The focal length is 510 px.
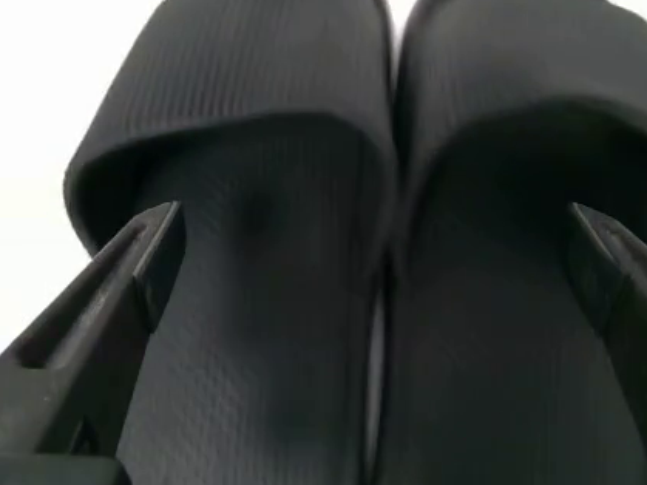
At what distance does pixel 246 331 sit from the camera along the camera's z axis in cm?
14.7

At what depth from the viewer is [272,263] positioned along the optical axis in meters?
0.153

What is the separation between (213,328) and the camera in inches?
5.78

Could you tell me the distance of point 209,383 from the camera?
0.462 ft

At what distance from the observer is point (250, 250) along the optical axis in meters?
0.153

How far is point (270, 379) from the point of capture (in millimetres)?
142

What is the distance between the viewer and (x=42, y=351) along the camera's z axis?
0.276ft

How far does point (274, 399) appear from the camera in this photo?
0.140 meters
